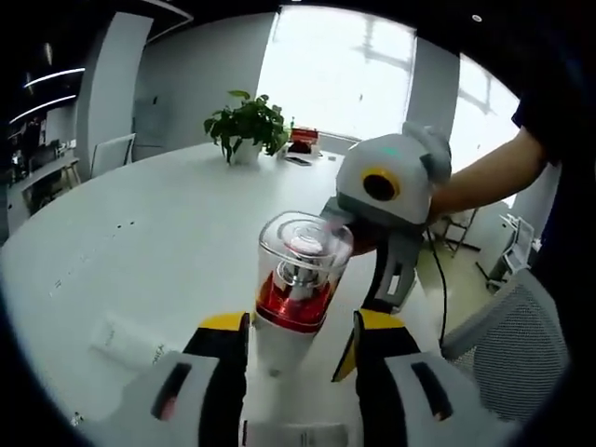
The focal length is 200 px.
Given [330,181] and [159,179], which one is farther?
[330,181]

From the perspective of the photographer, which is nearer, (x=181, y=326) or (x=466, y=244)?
(x=181, y=326)

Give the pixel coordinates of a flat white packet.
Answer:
[126,340]

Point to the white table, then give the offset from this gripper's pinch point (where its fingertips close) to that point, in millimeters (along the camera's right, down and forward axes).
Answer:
(140, 233), offset (-317, -29, 166)

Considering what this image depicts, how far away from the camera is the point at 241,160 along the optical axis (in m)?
0.81

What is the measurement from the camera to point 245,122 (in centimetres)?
69.6

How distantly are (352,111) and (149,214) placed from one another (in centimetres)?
228.7

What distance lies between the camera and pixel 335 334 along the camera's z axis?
210 mm

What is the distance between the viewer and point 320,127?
2139mm

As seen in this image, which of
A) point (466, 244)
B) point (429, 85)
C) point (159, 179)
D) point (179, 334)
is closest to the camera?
point (179, 334)

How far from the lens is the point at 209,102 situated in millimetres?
2034

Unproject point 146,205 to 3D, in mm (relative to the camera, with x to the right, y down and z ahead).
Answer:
(-392, -44, 380)

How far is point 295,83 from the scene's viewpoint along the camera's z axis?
6.285ft

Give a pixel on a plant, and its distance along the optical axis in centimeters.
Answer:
(247, 126), 70.1 centimeters

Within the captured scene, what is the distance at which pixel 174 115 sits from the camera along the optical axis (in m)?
2.11

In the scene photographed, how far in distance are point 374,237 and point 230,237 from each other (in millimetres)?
269

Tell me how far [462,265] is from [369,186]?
2.64m

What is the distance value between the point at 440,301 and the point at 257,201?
1.70m

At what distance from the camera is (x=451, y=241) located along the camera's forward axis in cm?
231.9

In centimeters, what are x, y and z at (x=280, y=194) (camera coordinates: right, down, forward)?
(-6.4, -8.5, 58.0)
